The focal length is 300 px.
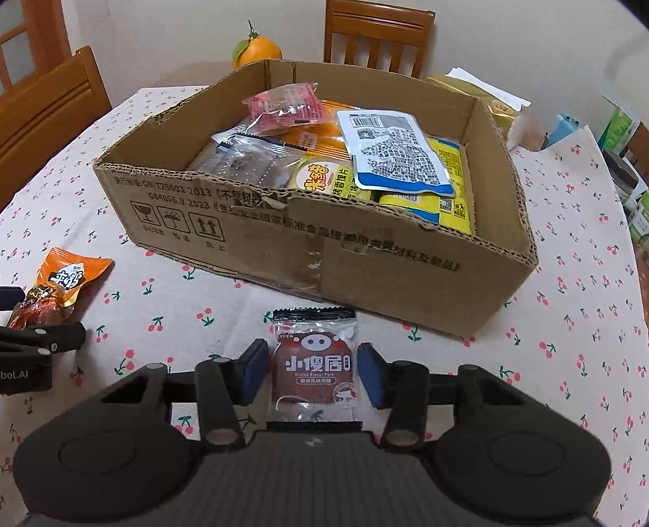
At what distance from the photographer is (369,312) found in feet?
0.594

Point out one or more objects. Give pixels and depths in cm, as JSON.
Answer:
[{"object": "dark red pork-snack packet", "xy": [314, 382], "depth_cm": 13.2}, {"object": "orange pack", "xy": [65, 280], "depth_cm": 17.0}, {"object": "cardboard box", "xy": [324, 259], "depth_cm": 14.9}]

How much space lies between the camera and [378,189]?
197mm

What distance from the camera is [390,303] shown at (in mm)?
162

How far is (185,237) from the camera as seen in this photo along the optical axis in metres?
0.171

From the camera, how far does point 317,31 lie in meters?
0.935

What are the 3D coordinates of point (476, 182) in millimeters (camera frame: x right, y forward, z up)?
(132, 236, 72)

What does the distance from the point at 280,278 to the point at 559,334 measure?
0.686ft

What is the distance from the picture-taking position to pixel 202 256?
0.183 m

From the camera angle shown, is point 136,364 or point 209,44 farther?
point 209,44

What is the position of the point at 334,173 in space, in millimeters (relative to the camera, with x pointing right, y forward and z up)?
(7, 203, 62)

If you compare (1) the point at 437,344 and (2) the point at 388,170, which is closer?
(1) the point at 437,344

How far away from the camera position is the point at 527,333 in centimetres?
17.6

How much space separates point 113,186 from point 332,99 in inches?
10.16

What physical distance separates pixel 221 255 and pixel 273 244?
0.043 meters

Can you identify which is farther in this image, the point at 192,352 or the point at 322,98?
the point at 322,98

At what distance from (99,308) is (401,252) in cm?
19.6

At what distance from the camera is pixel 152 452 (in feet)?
0.141
